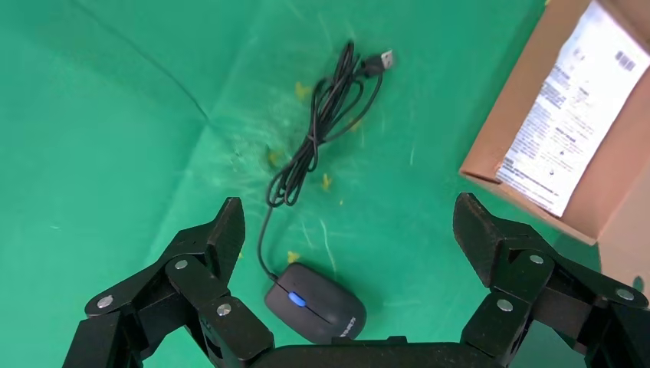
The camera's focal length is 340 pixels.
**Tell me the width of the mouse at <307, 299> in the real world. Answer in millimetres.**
52mm

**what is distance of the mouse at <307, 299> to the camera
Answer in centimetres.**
28.0cm

